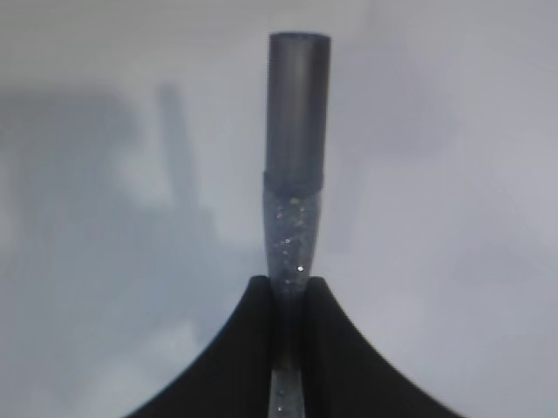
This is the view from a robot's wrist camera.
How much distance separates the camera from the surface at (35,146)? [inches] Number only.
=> 8.7
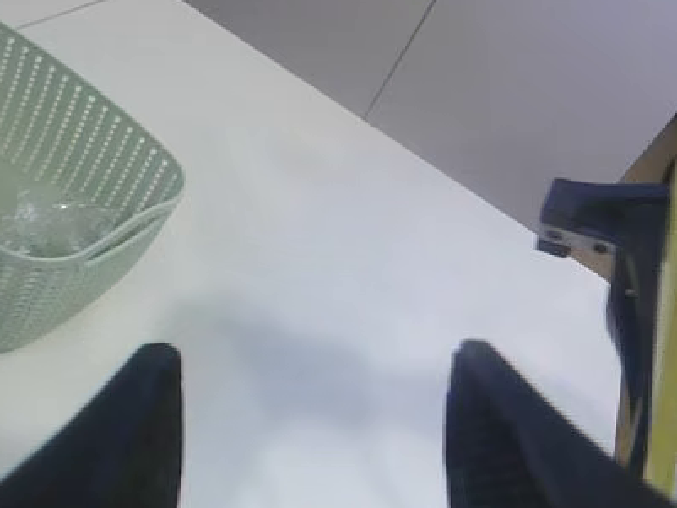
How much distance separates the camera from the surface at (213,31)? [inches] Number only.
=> 33.7
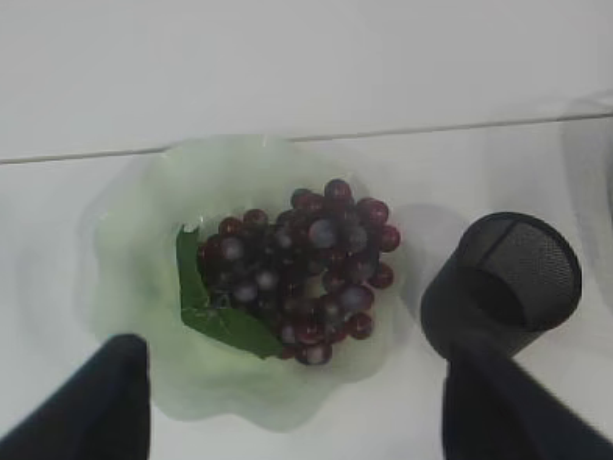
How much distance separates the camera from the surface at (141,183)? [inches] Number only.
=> 21.8
